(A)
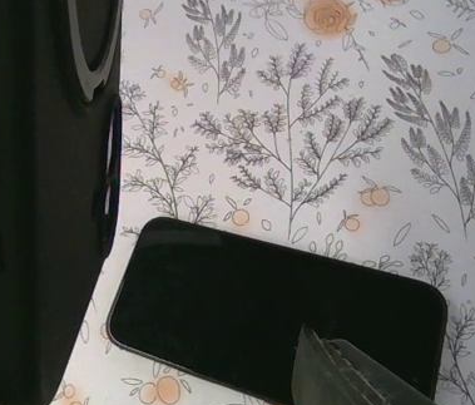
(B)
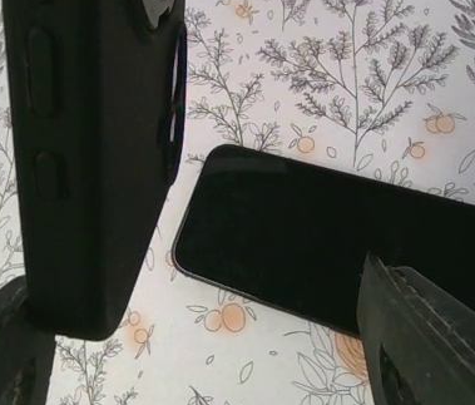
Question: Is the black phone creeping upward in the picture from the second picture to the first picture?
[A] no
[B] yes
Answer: [A] no

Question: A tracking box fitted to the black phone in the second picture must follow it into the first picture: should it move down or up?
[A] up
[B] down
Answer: [B] down

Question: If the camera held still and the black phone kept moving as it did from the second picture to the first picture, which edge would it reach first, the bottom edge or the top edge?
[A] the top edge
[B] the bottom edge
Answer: [B] the bottom edge

